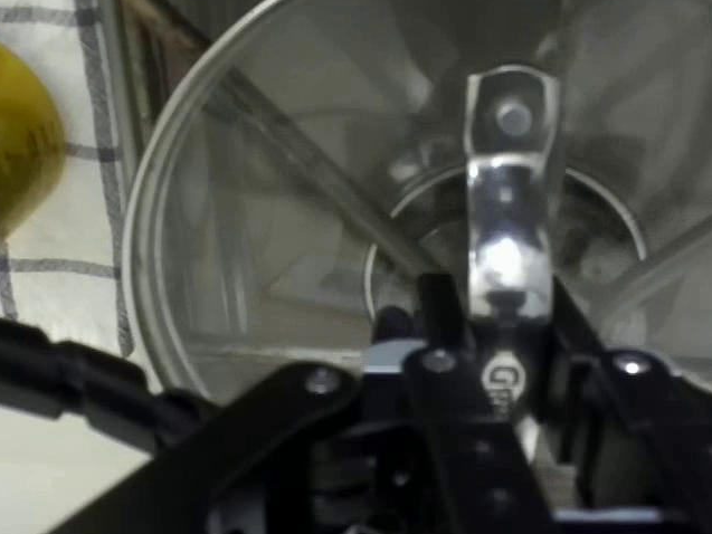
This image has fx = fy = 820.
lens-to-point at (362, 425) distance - 121 millimetres
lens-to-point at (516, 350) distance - 155 millimetres
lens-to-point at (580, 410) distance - 138 millimetres
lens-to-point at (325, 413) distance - 115 millimetres
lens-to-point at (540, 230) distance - 154 millimetres
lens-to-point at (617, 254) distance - 235 millimetres
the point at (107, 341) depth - 259 millimetres
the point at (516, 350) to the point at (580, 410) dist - 20 millimetres
